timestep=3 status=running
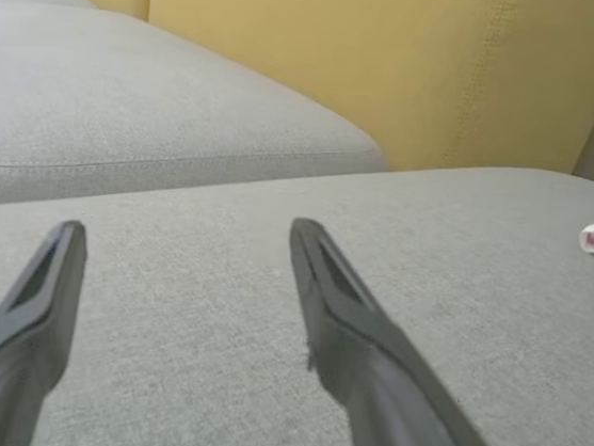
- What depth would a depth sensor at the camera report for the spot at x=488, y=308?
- Approx. 10.8 inches
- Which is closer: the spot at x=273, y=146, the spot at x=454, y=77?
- The spot at x=273, y=146
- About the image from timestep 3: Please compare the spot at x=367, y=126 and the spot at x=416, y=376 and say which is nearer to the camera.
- The spot at x=416, y=376
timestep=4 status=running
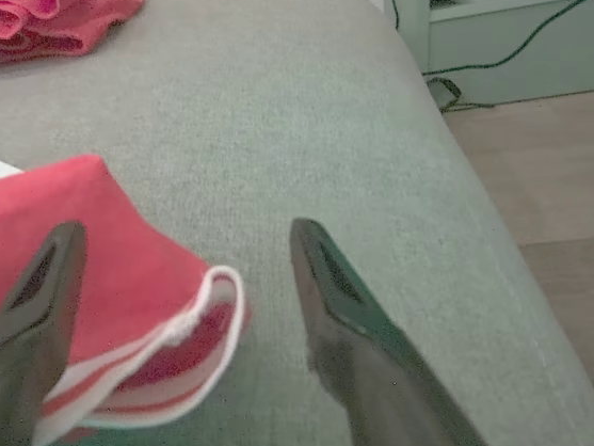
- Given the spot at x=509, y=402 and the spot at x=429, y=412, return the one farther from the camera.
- The spot at x=509, y=402
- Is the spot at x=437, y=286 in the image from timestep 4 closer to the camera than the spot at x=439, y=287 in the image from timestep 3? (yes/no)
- Yes
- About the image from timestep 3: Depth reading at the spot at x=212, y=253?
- Approx. 10.5 inches
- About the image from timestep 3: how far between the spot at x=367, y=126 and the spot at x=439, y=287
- Approx. 21.2 inches
